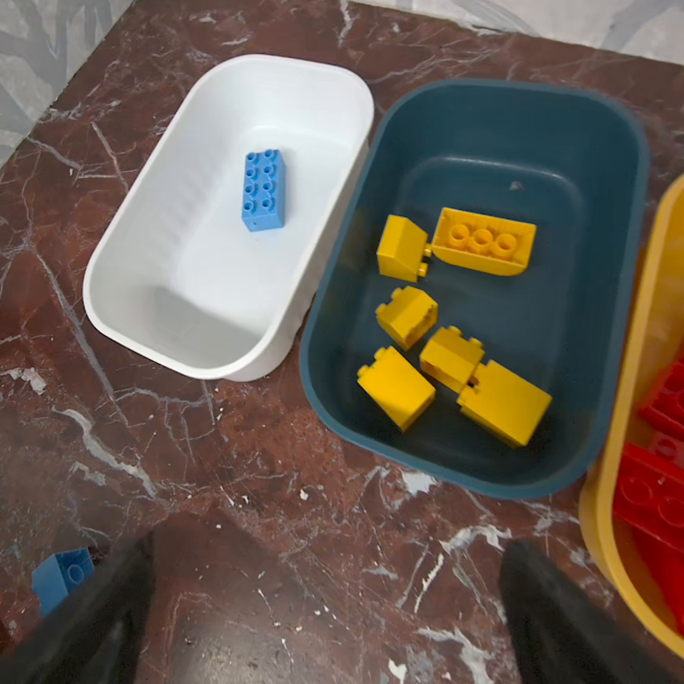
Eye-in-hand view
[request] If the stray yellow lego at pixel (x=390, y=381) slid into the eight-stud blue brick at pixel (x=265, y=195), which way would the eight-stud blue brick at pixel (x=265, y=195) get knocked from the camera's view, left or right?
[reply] left
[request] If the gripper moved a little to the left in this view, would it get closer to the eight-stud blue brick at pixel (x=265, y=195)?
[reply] yes
